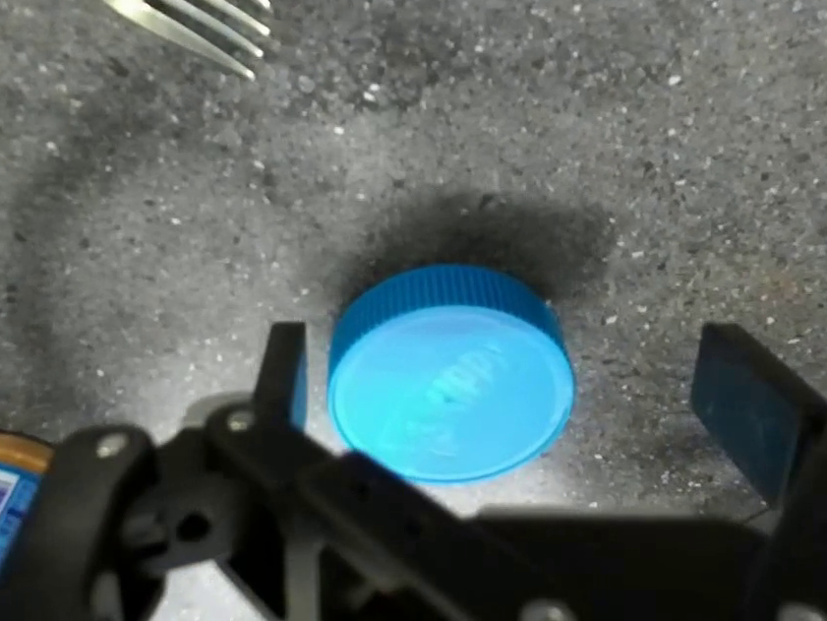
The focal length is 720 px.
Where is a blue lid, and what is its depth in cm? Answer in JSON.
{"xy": [450, 391], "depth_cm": 19.6}
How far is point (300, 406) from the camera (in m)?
0.141
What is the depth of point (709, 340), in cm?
15.4
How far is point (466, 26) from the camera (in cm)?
16.5
